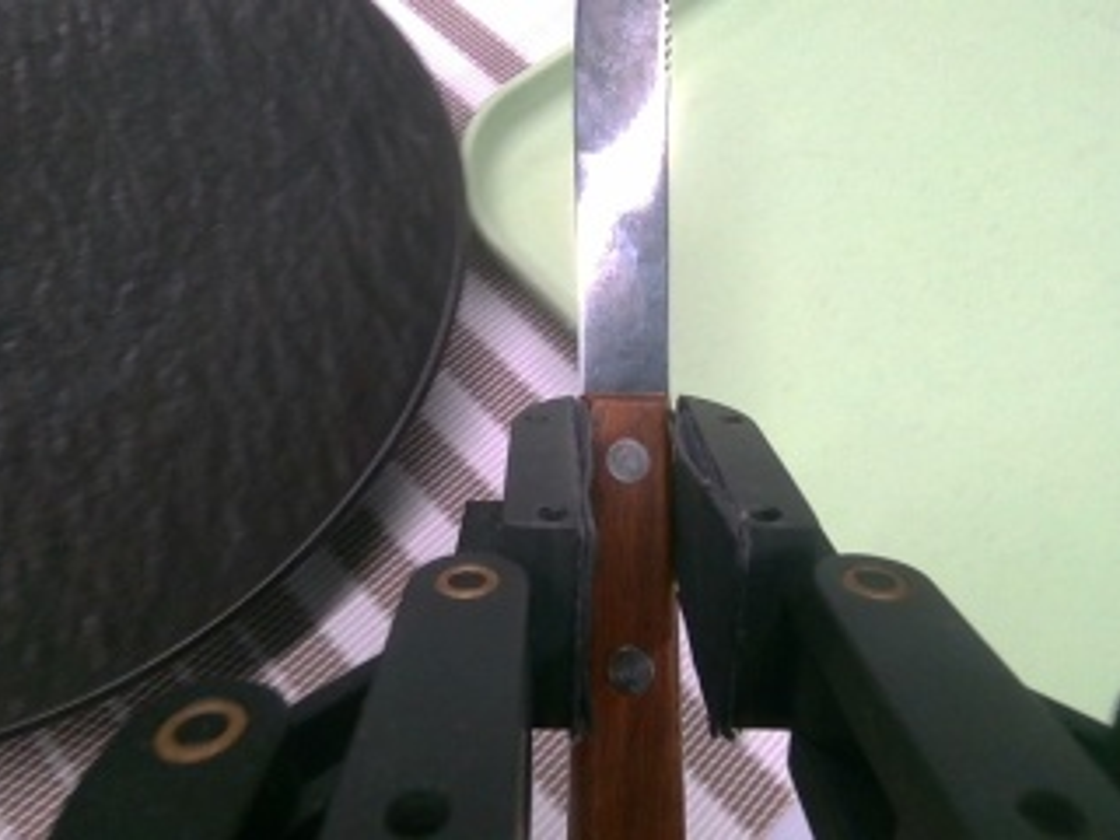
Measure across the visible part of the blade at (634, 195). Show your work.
True size ≈ 1.2 cm
Endpoints: (579, 195), (666, 195)
Size in the image = 666 − 579 = 87 px
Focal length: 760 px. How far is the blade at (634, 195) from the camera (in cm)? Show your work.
Distance = focal length × true size ÷ size in the image = 760 × 1.2 ÷ 87 = 10.5 cm
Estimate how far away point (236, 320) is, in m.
0.167
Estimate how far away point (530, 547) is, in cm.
7.5
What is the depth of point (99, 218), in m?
0.176
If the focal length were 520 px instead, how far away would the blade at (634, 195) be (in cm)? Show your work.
Distance = focal length × true size ÷ size in the image = 520 × 1.2 ÷ 87 = 7.2 cm
